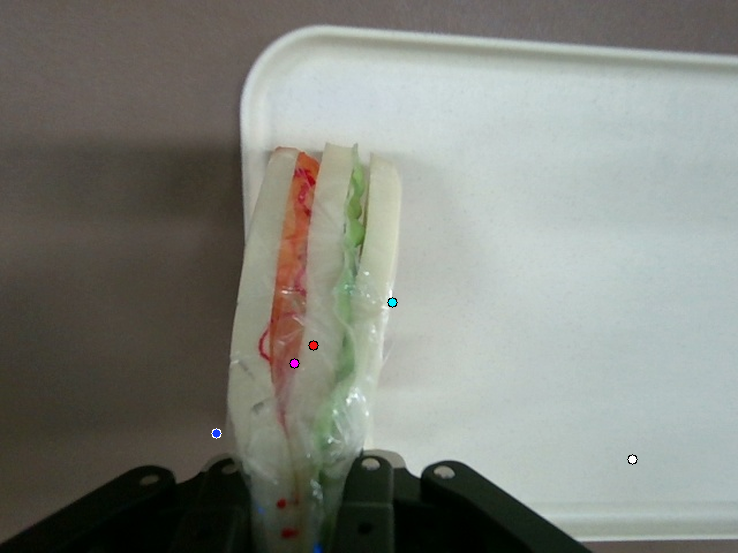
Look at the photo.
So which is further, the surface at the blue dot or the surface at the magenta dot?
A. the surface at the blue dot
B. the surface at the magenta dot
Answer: A. the surface at the blue dot
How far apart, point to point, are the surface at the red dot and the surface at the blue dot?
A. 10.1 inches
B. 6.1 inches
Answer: B. 6.1 inches
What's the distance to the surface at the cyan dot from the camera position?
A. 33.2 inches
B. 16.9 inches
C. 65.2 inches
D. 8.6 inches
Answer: D. 8.6 inches
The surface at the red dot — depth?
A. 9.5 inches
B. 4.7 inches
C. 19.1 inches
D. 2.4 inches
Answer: B. 4.7 inches
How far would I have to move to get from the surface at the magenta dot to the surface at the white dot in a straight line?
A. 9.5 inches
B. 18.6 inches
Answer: A. 9.5 inches
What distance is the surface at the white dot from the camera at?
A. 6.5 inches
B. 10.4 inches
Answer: B. 10.4 inches
